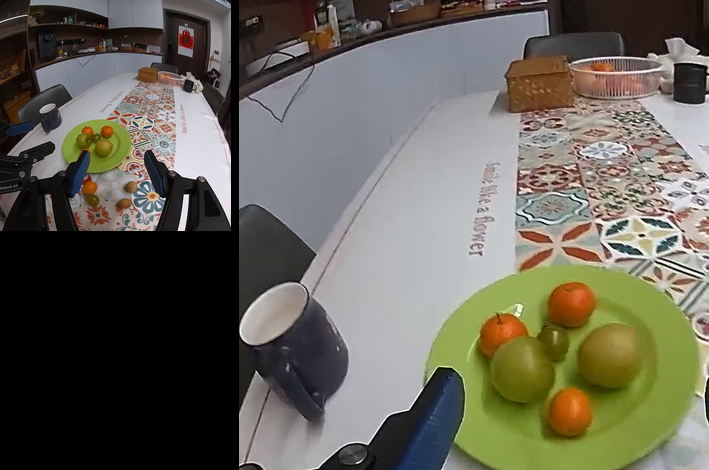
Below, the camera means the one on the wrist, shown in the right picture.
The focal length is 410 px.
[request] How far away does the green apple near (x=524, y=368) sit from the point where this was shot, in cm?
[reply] 27.1 centimetres
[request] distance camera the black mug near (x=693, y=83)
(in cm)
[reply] 82.7 centimetres
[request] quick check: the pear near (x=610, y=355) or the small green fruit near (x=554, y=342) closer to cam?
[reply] the pear
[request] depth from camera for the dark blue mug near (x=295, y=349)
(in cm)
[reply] 30.9 centimetres
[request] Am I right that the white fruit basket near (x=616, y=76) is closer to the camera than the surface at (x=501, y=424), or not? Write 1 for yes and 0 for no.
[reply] 0
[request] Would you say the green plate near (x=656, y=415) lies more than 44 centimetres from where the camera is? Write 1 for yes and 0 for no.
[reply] 0
